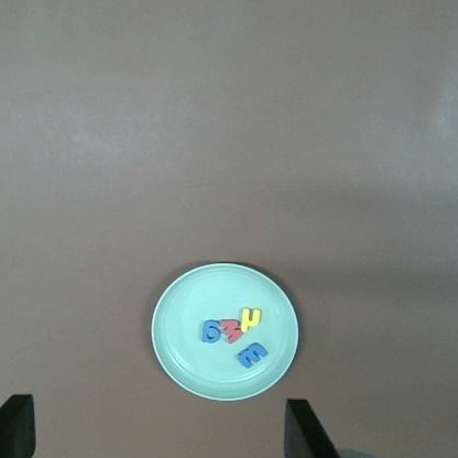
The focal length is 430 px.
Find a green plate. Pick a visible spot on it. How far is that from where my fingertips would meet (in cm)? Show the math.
Where the fingertips would meet: pixel (160, 420), depth ≈ 16.4 cm
Green plate: pixel (224, 356), depth ≈ 61.1 cm
Ahead = object depth - fingertip depth = 61.1 - 16.4 = 44.7 cm
Right of the fingertips ≈ 6.3 cm
Down from the fingertips ≈ 7.7 cm
Total distance = √(ahead² + right² + down²) = √(44.7² + 6.3² + 7.7²) = 45.8 cm
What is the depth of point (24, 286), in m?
0.62
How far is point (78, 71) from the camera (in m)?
0.55
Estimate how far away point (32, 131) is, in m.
0.57
